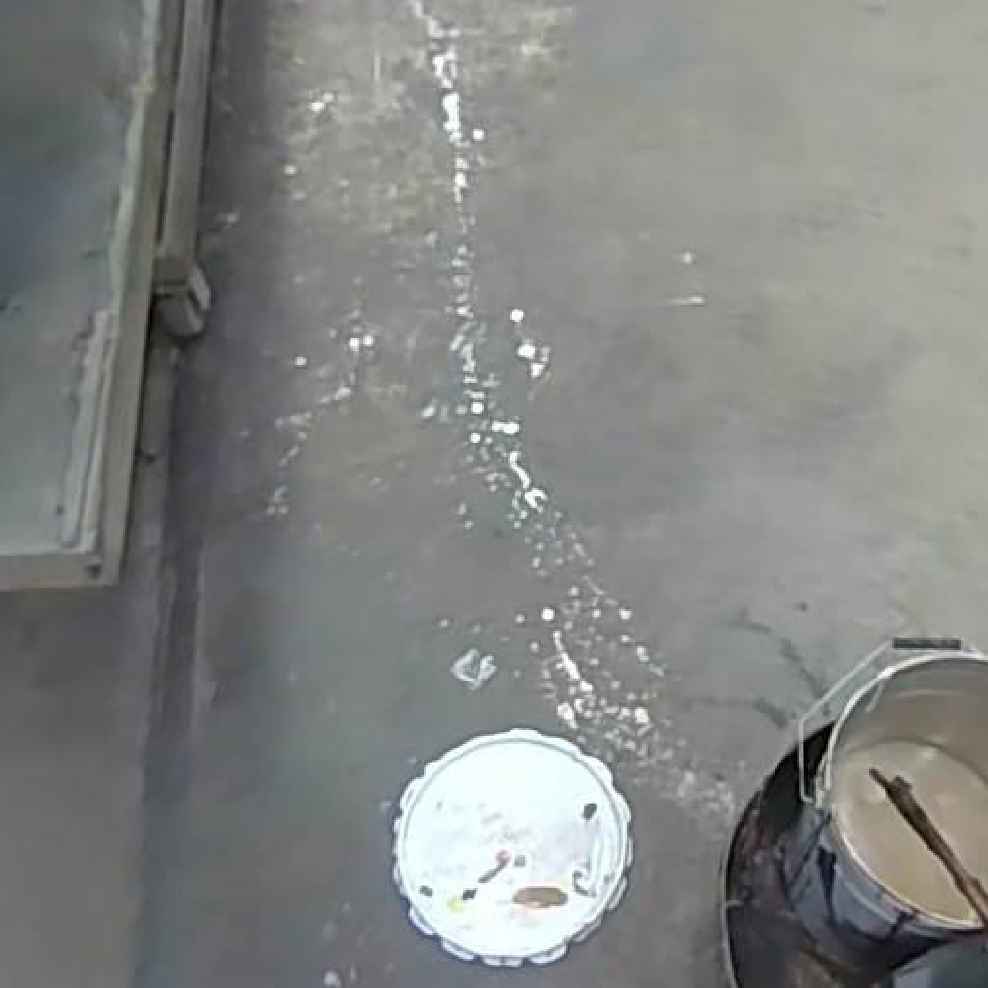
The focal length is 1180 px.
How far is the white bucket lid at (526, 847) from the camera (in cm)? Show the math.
Edges: (393, 847), (631, 847)
Physical size ≈ 31.6 cm
Size in the image = 631 - 393 = 238 px
Distance = focal length * physical size / size in the image = 1180 * 31.6 / 238 = 156.7 cm
